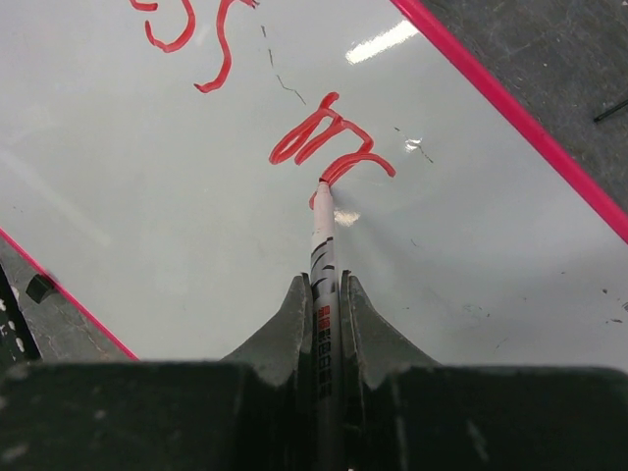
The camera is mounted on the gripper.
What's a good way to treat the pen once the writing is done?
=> Put its cap back on so the tip doesn't dry out.
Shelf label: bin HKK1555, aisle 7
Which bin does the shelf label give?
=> The label gives bin HKK1555.
Distance from camera: which is greater, pixel (546, 322) or the whiteboard at (70, 177)?
=> the whiteboard at (70, 177)
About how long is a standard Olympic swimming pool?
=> 50 metres
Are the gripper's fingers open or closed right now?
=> The gripper is closed around the pen.
Which one is more in the foreground, pixel (7, 99) or pixel (497, 242)?
=> pixel (497, 242)
Can you tell me whether pixel (431, 278) or the slim white marker at (322, 246) is closer to the camera?
=> the slim white marker at (322, 246)
As seen in the photo, which lies farther from the camera: pixel (111, 305) or pixel (257, 50)?
=> pixel (111, 305)
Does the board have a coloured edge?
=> Yes, it does.
